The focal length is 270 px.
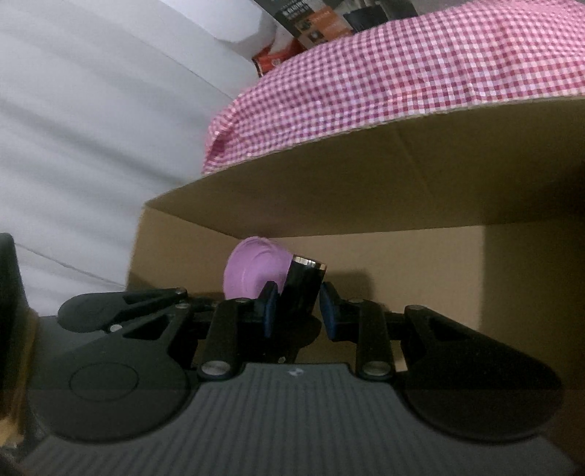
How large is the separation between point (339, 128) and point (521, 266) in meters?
0.193

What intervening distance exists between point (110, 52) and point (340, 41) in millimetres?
1141

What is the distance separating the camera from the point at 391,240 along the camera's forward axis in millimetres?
181

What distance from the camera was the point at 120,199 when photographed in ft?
3.057

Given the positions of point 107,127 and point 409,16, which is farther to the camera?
point 107,127

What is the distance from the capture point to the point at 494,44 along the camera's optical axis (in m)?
0.141

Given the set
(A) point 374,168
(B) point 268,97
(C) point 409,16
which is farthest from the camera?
(C) point 409,16

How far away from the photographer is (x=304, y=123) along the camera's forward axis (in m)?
0.268

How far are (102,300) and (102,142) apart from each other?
3.379 ft

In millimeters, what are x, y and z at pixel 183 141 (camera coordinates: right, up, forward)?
(-505, 374, 1118)

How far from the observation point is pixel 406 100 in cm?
19.9

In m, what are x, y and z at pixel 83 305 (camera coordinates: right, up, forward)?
(-0.125, -0.047, 0.119)

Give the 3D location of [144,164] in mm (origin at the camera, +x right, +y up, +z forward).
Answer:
(-636, 253, 1003)

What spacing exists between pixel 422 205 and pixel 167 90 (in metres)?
1.243

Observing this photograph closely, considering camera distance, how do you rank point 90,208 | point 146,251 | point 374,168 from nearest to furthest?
point 374,168 < point 146,251 < point 90,208

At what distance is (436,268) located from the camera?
157 mm

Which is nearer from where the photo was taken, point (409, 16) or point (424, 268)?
point (424, 268)

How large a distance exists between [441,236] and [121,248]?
109.0 cm

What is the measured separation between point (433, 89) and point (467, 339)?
200mm

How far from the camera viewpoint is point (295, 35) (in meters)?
0.814

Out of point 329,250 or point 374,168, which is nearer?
point 374,168

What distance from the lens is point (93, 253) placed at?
0.817m

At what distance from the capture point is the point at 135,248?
0.192 m
